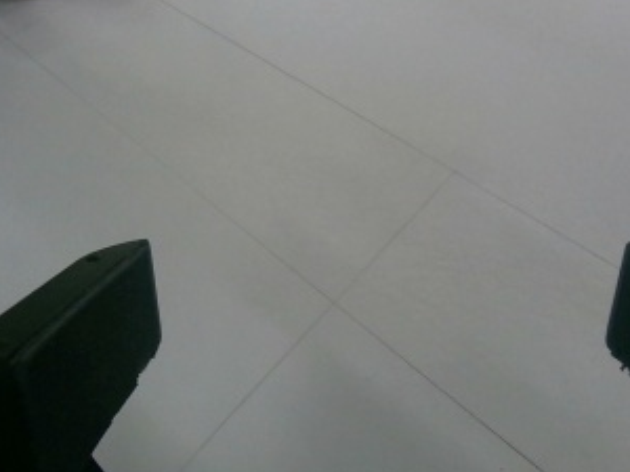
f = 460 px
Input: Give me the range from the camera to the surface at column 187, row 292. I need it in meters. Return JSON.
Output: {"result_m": 0.216}
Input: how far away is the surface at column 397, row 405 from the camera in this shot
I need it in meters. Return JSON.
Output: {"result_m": 0.180}
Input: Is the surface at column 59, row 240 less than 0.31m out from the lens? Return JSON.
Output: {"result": true}
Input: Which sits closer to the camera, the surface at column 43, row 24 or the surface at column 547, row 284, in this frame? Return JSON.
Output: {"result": "surface at column 547, row 284"}
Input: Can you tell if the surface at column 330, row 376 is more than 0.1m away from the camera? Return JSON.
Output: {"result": true}
